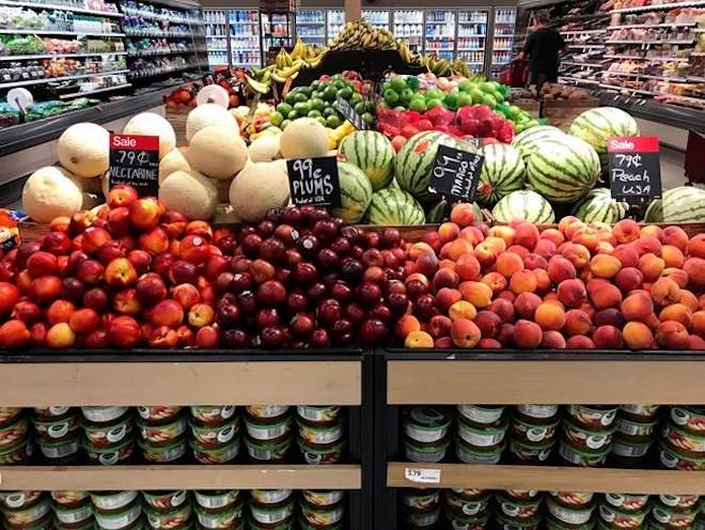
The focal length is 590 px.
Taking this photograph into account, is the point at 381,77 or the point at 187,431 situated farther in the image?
the point at 381,77

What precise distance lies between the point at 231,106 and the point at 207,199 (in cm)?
300

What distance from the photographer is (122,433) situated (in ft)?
4.87

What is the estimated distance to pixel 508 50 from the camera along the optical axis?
13836 millimetres

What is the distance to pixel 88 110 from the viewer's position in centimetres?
629

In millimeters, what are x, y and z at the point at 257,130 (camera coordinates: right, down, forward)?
(-522, -740, 3236)

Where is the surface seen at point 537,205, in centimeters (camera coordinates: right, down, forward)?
(63, -20, 199)

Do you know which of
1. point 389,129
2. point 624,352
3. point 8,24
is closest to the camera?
point 624,352

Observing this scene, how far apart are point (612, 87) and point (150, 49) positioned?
8.97 metres

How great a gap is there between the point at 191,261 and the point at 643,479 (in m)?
1.27

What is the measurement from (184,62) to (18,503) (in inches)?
534

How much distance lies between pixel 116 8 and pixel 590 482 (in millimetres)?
11344

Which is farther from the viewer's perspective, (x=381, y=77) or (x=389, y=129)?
(x=381, y=77)

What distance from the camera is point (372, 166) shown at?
2.14 meters

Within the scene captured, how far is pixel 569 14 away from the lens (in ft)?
42.9

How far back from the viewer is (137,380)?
1.37 m

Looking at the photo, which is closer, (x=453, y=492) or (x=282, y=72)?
(x=453, y=492)

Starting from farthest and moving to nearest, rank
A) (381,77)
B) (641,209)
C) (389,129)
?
(381,77)
(389,129)
(641,209)

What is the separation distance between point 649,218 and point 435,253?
859 millimetres

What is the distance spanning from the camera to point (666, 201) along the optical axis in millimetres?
1959

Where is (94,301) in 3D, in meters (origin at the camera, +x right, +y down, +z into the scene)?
(-0.63, 0.09, 1.44)

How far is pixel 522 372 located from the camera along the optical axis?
4.44 ft

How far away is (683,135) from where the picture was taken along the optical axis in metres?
6.12
